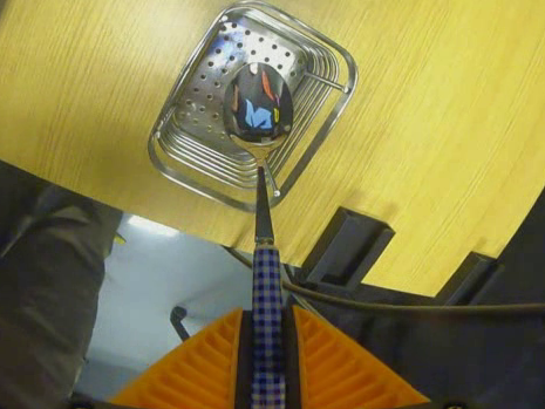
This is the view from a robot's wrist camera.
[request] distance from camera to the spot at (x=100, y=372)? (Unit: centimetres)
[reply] Roughly 140.9 cm.
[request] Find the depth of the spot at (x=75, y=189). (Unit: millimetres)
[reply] Roughly 285 mm.
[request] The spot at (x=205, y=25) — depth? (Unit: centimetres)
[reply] Roughly 24.0 cm.
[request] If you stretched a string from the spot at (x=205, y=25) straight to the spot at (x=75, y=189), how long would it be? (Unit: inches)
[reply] Roughly 7.1 in.
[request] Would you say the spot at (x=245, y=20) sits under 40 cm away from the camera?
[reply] Yes.
